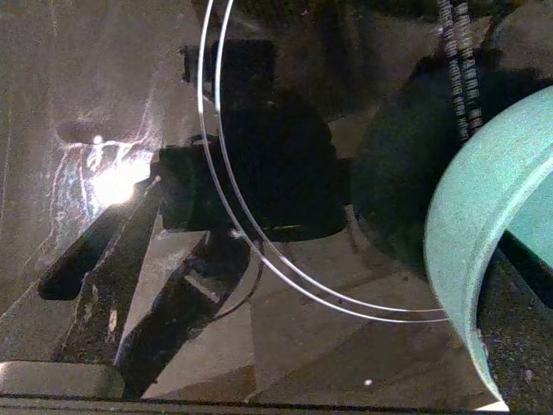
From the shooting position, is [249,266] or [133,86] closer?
[133,86]

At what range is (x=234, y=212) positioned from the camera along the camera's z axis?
13.8 centimetres

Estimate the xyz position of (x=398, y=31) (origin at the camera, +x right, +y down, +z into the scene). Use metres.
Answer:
(0.040, -0.058, 0.125)

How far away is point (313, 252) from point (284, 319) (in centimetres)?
3.4

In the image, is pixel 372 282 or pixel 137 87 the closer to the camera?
pixel 137 87

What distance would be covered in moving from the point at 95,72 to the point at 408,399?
19.7cm

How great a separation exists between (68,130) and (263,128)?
2.54 inches

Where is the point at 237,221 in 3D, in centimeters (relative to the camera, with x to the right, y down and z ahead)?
(-1.5, 0.5, 14.0)

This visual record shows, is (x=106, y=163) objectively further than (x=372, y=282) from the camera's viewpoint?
No

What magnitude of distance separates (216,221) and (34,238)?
0.215 feet

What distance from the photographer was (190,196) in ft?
0.44

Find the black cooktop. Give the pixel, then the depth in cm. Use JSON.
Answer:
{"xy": [10, 116], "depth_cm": 11.6}

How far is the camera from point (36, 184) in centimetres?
12.4

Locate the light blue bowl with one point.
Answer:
(499,184)

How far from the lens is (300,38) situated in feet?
0.40

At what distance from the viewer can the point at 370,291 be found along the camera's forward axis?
15.9cm

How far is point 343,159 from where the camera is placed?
0.14 m

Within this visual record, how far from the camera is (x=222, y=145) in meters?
0.13

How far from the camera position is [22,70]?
0.11 meters
